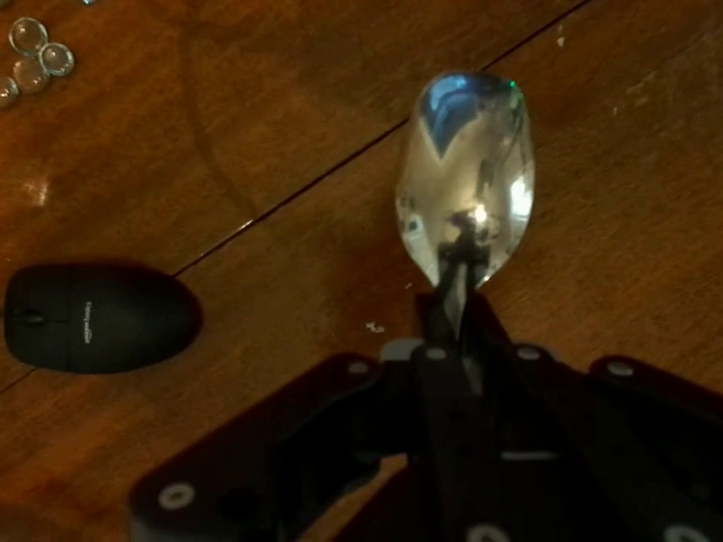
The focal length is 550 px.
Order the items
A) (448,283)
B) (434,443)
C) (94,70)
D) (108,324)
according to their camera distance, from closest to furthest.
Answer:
(434,443) → (448,283) → (108,324) → (94,70)

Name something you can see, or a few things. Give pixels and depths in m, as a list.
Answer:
- silver spoon (466,173): 0.156 m
- black mouse (102,318): 0.288 m

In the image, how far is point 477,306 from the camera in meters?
0.158

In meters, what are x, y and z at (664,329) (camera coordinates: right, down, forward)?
(0.176, 0.034, 0.327)

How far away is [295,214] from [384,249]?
2.19 inches

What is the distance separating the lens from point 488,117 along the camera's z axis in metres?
0.156

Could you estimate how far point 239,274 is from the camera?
0.322 m

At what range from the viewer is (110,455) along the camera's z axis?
32.5 centimetres

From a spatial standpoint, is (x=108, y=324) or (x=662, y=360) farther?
(x=662, y=360)

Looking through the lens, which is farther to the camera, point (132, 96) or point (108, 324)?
point (132, 96)

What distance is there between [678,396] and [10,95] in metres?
0.357

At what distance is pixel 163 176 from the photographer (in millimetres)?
319

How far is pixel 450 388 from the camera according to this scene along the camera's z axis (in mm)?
109

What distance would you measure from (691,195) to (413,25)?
188mm

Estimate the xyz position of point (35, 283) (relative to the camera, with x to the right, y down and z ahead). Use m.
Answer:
(-0.177, 0.007, 0.296)

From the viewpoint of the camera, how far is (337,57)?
31.8 cm

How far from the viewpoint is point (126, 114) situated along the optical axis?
0.317 m

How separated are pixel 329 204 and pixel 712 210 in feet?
0.725
